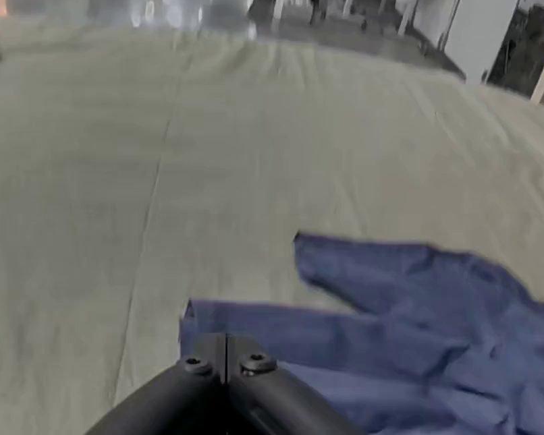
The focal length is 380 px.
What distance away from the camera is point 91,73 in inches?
21.39

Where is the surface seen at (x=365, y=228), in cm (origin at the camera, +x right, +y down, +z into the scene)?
(9.9, 1.3, 39.9)

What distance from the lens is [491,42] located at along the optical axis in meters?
2.330

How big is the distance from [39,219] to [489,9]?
124.76 inches

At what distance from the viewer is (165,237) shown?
12.93 inches

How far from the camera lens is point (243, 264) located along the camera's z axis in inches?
12.95

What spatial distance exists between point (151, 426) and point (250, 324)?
208mm

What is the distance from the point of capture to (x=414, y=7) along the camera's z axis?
3.634 metres

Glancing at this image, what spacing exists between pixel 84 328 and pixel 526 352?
1.246ft

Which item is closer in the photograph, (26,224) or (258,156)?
(26,224)

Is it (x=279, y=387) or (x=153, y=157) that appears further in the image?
(x=153, y=157)

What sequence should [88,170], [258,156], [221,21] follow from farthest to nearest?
[221,21]
[258,156]
[88,170]

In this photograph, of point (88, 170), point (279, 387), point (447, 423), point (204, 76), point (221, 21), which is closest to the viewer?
point (279, 387)

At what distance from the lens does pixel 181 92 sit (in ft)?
1.794

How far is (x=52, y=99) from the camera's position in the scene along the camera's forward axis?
45.9cm

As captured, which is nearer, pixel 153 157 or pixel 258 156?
pixel 153 157

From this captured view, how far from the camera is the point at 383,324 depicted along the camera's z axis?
30.3 centimetres

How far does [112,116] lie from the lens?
1.505 ft

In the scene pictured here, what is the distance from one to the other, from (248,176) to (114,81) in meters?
0.293

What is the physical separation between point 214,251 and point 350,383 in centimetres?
15.9

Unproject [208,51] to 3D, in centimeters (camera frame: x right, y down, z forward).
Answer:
(-12.2, -33.1, 70.7)

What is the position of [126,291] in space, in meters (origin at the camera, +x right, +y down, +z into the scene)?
(-0.110, 0.059, 0.278)
